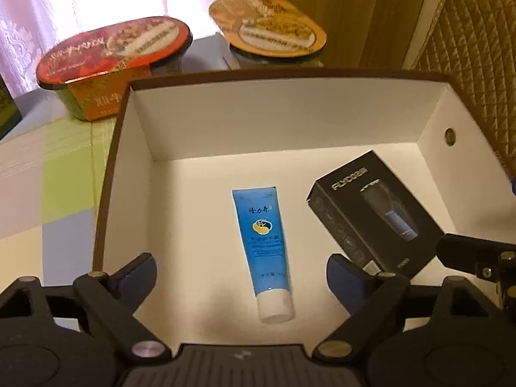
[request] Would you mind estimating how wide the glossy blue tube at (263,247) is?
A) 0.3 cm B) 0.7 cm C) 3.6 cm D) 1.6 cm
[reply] C) 3.6 cm
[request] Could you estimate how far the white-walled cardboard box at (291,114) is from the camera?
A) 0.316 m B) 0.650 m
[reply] A) 0.316 m
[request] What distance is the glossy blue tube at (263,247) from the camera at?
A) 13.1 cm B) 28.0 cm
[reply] B) 28.0 cm
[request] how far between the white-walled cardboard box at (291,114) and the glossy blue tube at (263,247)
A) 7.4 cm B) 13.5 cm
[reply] B) 13.5 cm
